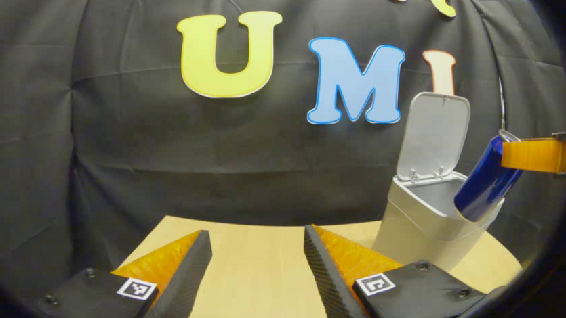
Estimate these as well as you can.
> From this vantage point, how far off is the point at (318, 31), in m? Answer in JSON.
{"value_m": 0.496}
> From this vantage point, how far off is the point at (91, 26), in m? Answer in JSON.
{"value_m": 0.368}
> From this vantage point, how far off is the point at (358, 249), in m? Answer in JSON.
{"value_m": 0.105}
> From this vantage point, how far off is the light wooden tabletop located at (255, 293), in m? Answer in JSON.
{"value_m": 0.411}
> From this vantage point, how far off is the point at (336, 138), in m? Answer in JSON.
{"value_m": 0.605}
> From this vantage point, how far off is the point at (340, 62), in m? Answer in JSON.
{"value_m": 0.524}
